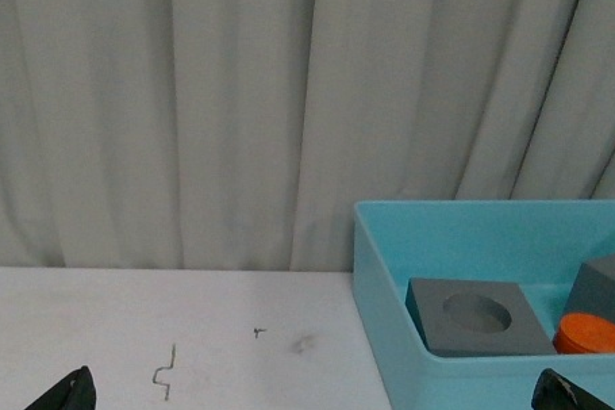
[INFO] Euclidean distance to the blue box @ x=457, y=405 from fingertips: 29.6 cm
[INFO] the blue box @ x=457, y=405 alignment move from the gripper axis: 12.7 cm right; 19.3 cm down
